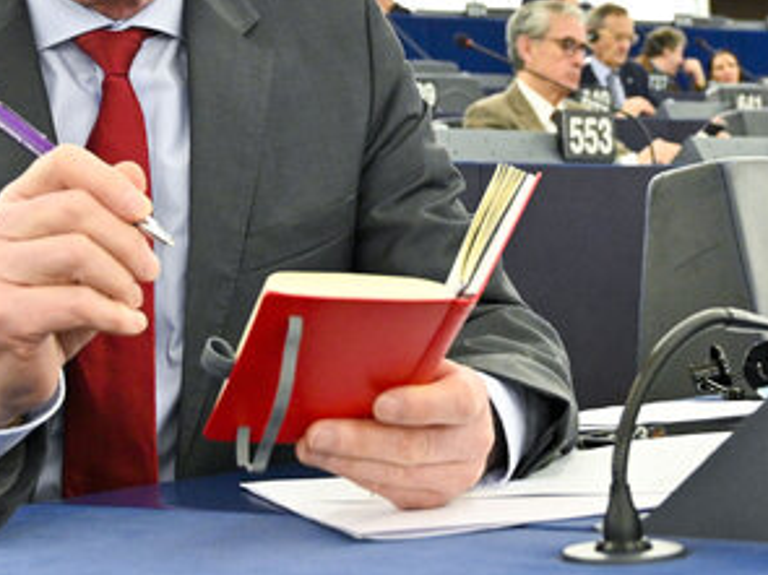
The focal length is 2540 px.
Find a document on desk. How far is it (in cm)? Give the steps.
Pixel: (506, 500)
Edges: (246, 490), (719, 443)
Size in pixels = √((719 - 246)² + (490 - 443)²) = 475 px
Real size ≈ 26.1 cm
Distance from the camera = focal length × real size / size in pixels = 2540 × 26.1 / 475 = 139.6 cm
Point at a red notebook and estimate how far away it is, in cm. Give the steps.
Pixel: (355, 334)
Edges: (204, 435), (534, 188)
Size in pixels = √((534 - 204)² + (435 - 188)²) = 412 px
Real size ≈ 21.0 cm
Distance from the camera = focal length × real size / size in pixels = 2540 × 21.0 / 412 = 129.5 cm
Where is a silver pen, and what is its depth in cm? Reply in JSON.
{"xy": [40, 144], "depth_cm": 145.5}
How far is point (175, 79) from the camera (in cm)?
182.1
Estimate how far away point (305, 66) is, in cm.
184.5
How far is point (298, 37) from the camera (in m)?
1.87
